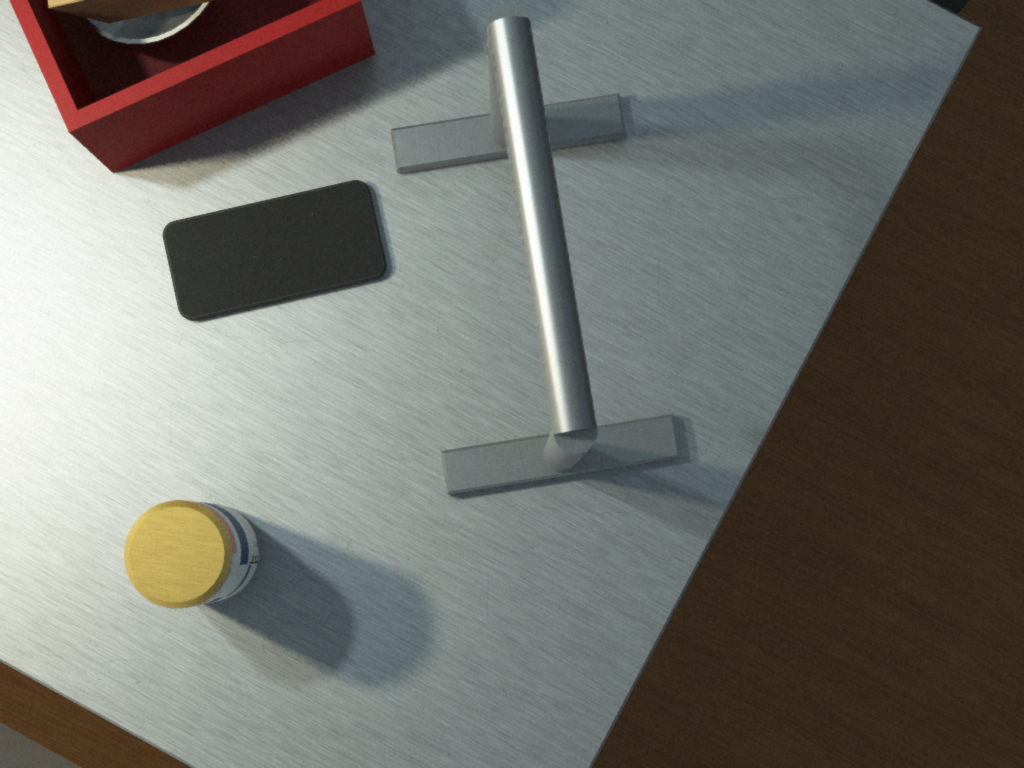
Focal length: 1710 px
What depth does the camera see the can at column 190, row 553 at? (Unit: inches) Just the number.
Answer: 40.9
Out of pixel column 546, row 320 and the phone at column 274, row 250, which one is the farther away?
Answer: phone at column 274, row 250
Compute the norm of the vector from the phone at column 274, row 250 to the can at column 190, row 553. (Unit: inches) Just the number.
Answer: 9.3
